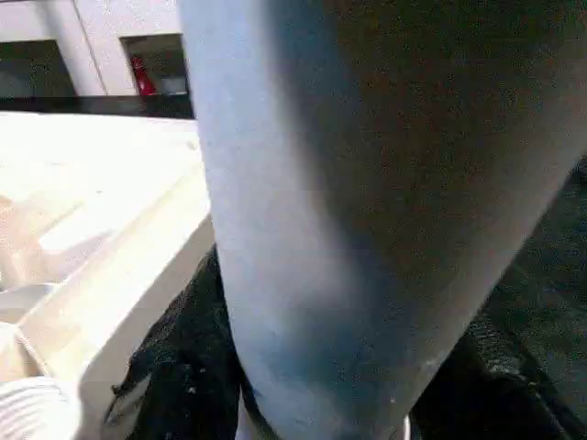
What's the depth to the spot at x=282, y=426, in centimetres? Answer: 7.5 centimetres
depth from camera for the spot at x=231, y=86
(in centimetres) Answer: 3.8 centimetres
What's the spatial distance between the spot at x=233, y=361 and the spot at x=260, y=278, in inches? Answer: 1.1 inches
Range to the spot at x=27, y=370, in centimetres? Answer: 19.6 centimetres
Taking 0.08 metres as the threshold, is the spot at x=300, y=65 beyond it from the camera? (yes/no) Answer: no
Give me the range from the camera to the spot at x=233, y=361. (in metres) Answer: 0.071 metres
